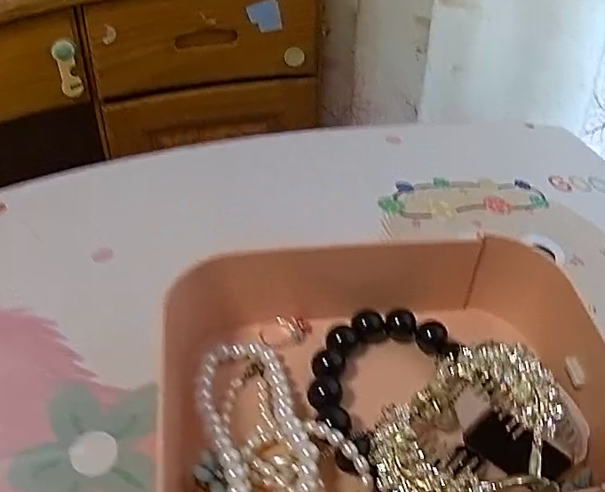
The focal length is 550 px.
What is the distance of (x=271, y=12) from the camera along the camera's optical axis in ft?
2.491

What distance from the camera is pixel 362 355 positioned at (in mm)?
246

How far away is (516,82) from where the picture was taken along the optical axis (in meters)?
0.507

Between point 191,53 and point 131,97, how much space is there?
0.360 ft

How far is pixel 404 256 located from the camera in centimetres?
24.6

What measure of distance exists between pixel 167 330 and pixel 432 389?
4.04 inches

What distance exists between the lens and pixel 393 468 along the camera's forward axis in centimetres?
17.9

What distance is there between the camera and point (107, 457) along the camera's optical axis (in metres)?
0.202

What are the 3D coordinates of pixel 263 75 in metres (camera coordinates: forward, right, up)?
(0.818, -0.054, 0.268)

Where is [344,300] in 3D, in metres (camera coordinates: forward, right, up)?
(0.257, 0.020, -0.025)

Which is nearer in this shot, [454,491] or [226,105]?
[454,491]

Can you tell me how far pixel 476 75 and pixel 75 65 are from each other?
532 millimetres

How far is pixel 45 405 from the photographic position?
22.1 cm

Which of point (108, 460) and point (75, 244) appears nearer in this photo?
point (108, 460)

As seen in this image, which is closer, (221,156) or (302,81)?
(221,156)

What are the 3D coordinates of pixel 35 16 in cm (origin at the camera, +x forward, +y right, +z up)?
(65.0, -34.7, 34.4)

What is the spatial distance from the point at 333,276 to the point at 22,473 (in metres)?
0.162

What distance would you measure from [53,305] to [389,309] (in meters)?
0.175

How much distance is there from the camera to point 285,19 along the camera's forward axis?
770 mm

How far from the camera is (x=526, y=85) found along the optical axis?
50.6 centimetres

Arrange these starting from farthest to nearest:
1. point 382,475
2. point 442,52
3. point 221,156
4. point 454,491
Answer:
point 442,52 > point 221,156 > point 382,475 > point 454,491

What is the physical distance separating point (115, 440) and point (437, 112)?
466 mm

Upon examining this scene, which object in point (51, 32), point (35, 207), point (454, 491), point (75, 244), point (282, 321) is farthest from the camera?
point (51, 32)
